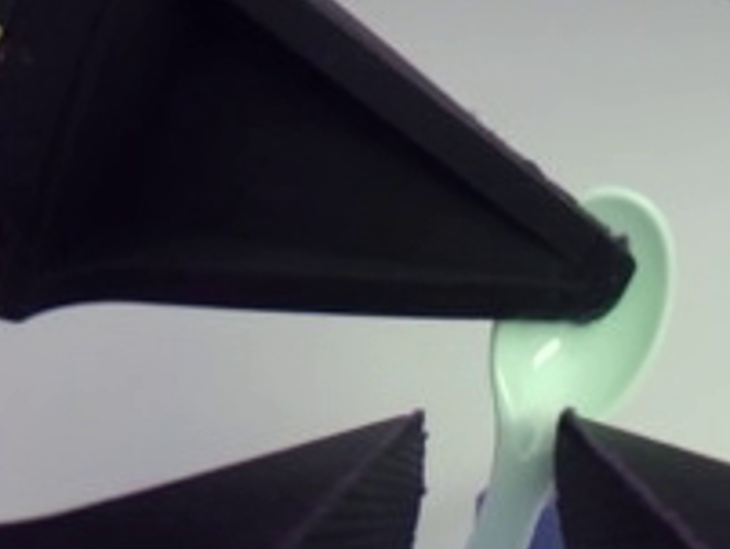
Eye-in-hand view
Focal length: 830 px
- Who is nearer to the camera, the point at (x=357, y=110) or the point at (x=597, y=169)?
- The point at (x=357, y=110), I think.
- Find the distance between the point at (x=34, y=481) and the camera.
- Depth: 414 mm.
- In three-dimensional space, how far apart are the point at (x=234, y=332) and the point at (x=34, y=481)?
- 146 mm
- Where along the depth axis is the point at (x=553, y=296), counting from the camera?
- 105 mm or so.
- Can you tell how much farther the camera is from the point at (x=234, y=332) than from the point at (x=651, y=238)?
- Looks like 367 mm.
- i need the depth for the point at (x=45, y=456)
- It's 425 mm away.
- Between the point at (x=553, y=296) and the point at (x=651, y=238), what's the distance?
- roughly 20 mm
